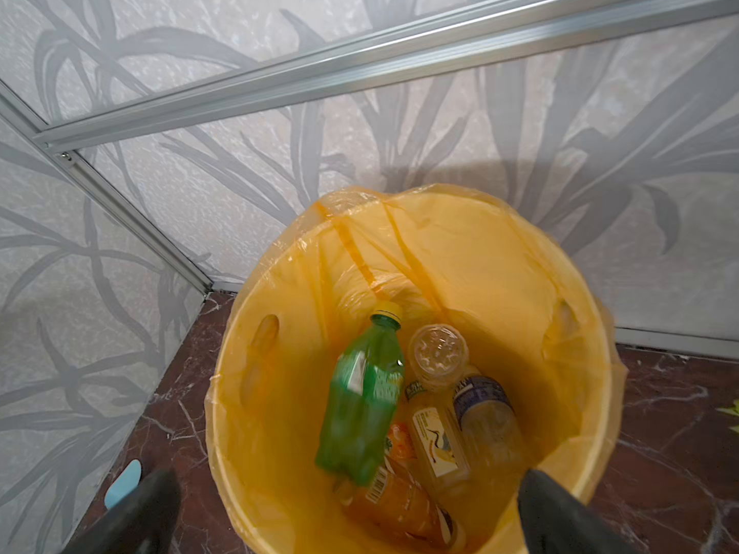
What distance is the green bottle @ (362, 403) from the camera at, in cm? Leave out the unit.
31.6
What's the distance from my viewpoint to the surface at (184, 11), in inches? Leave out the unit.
13.0
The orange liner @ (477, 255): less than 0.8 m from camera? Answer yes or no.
yes
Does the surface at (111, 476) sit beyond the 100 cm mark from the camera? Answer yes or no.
no
